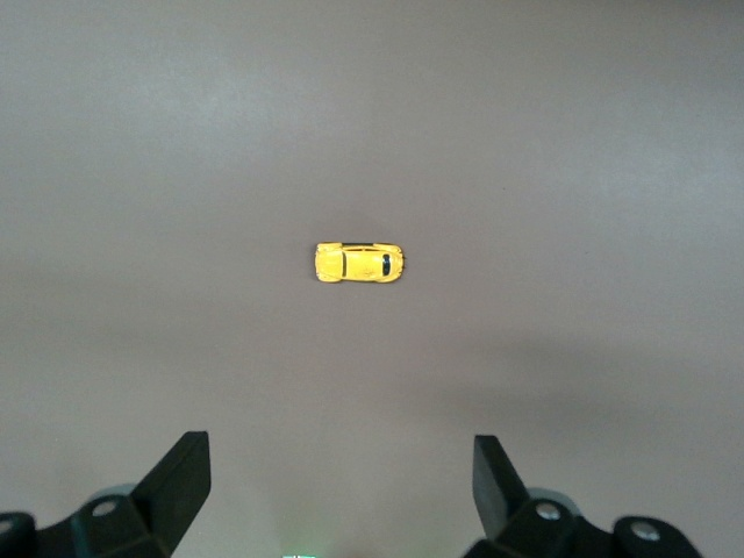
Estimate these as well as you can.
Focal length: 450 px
[request] Looking at the picture, what's the actual width of the yellow beetle car, in centimeters? Answer in JSON.
[reply] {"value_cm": 4.5}
[request] The yellow beetle car is how far from the camera, in centimeters? Answer in JSON.
[reply] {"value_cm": 53.0}
[request] Need to know how long the yellow beetle car is before moving on. Report lengths in centimeters. Answer in JSON.
[reply] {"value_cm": 10.4}
